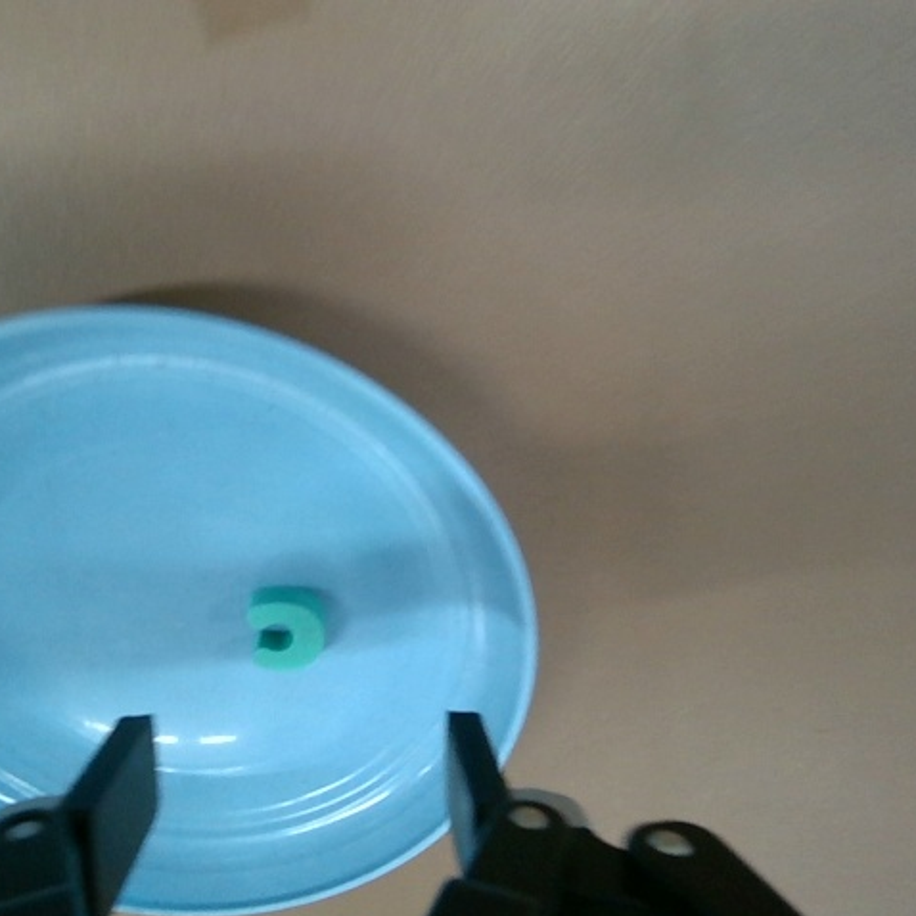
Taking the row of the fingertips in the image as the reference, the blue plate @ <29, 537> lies above it.
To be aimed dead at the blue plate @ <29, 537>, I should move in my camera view up.
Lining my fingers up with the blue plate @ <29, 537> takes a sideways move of 3.0 inches to the left.
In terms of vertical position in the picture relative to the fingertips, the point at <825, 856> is further down.
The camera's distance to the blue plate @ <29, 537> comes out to 7.9 inches.
